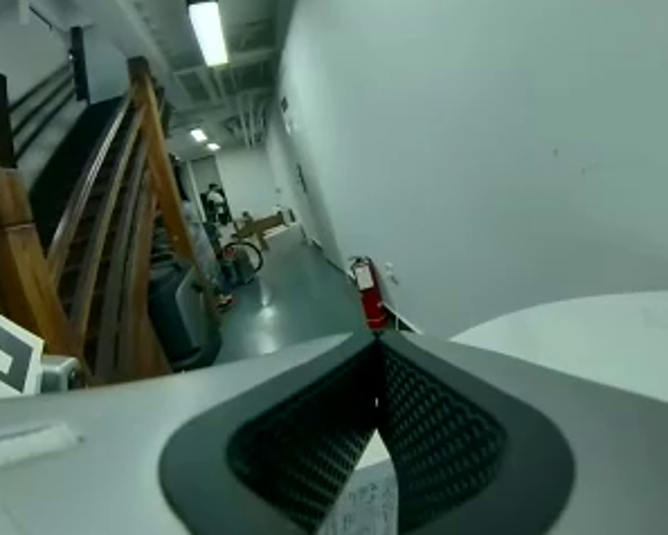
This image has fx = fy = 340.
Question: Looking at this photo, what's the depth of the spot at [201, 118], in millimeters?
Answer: about 3828 millimeters

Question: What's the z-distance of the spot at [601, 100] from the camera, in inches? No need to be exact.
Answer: about 15 inches

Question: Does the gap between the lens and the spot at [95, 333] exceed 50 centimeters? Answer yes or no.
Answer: yes

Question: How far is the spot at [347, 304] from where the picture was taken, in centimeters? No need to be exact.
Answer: about 265 centimeters

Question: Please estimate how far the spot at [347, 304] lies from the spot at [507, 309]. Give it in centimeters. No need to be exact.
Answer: about 179 centimeters

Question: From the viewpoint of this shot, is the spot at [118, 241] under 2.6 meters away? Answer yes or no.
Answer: yes

